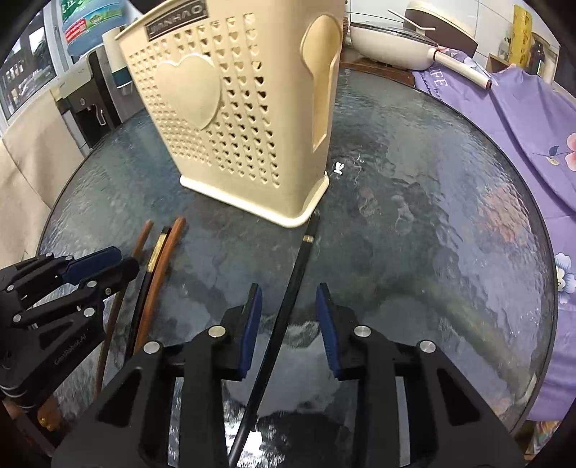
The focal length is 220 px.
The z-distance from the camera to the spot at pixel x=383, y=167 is 195 mm.
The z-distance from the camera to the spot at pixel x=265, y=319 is 124 mm.
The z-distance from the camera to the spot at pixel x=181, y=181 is 192 mm.
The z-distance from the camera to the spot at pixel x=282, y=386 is 101 mm.
